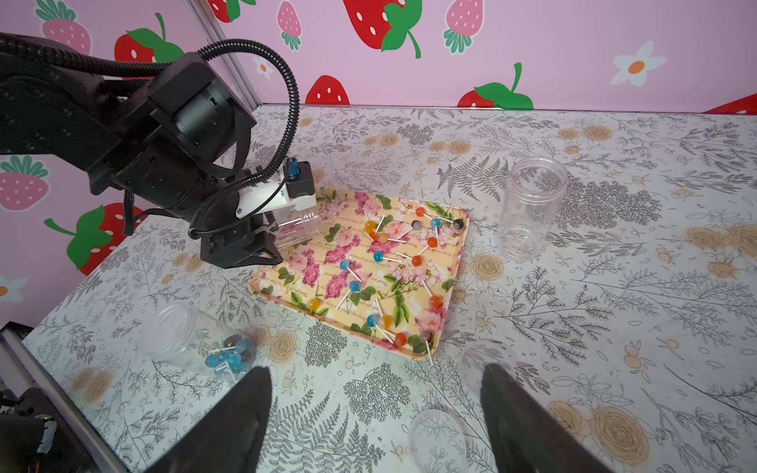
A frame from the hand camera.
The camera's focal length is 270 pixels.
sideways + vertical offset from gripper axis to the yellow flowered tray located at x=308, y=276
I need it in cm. left: 10.2cm and down: 14.9cm
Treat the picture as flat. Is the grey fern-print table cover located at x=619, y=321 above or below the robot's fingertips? above
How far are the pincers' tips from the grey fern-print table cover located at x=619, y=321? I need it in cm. 32.3cm
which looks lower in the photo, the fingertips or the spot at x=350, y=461 the spot at x=350, y=461
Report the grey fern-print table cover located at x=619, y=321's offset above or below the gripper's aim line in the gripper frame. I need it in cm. down: 11.7cm
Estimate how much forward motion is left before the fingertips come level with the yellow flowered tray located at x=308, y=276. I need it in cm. 27.0cm
